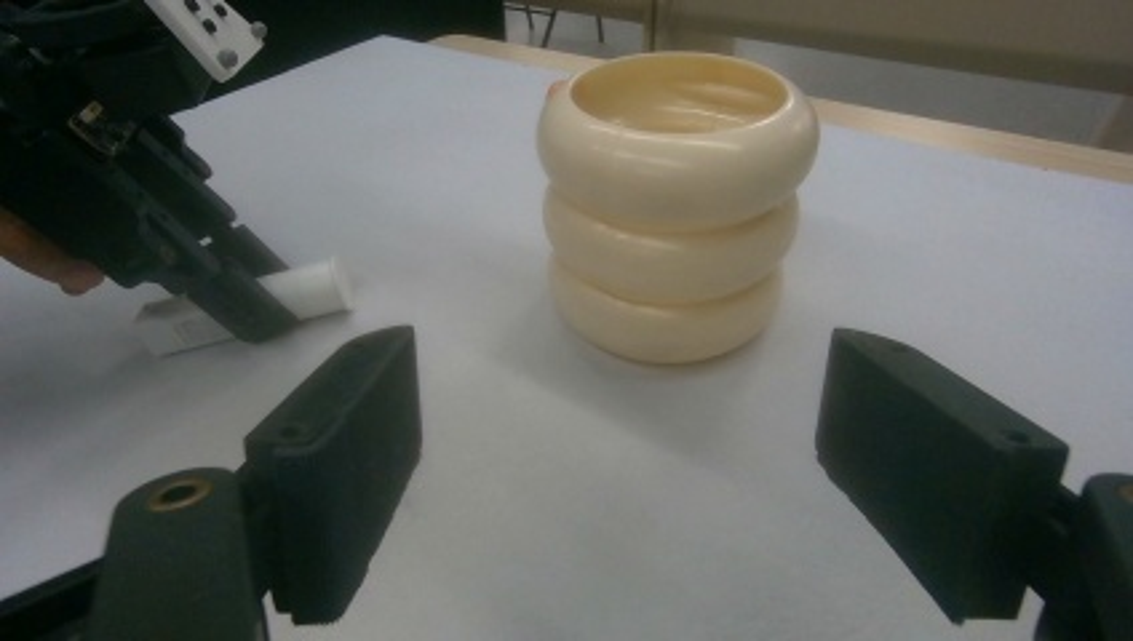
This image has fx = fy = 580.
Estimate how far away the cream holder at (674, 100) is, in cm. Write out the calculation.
Actual size ≈ 12.8 cm
Edges: (677, 54), (677, 361)
Apparent size = 361 - 54 = 307 px
Distance = focal length * actual size / apparent size = 580 * 12.8 / 307 = 24.2 cm
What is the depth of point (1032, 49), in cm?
131.6
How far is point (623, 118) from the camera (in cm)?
24.6
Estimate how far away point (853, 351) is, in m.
0.089
